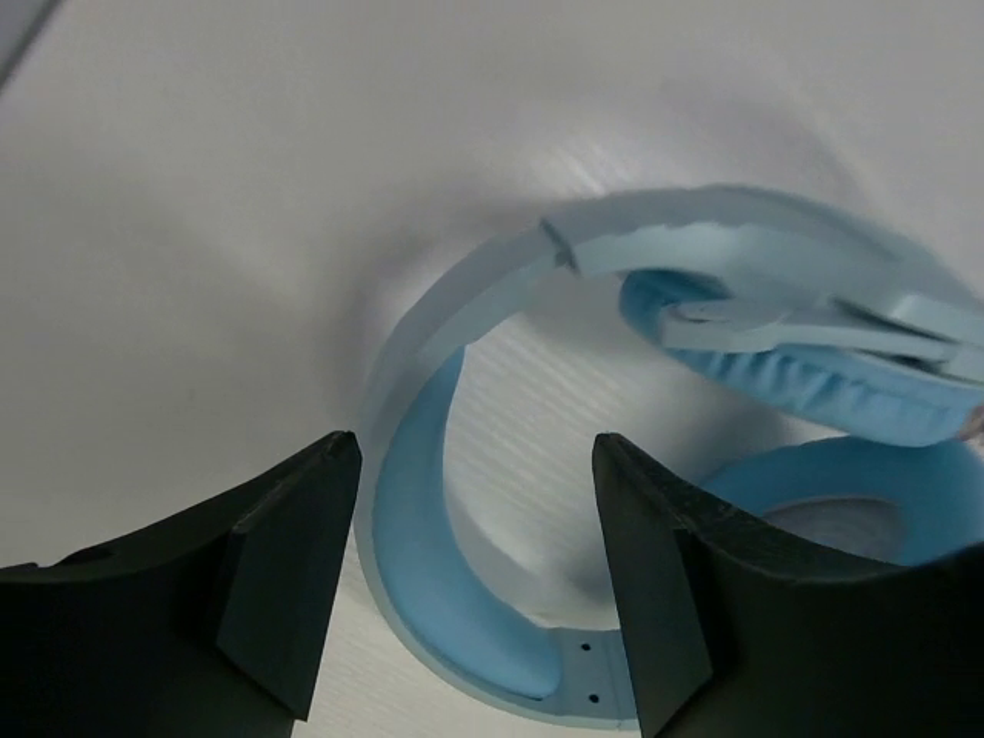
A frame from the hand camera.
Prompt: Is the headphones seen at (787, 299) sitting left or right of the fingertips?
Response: right

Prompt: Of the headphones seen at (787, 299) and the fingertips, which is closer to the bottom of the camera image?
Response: the fingertips

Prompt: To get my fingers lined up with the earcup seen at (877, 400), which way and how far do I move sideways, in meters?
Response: 0.116 right

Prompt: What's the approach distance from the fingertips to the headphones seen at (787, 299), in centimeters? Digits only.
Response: 3.9

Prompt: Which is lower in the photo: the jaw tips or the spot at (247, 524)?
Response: the spot at (247, 524)

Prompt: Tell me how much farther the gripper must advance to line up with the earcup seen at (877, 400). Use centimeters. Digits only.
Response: 2.1

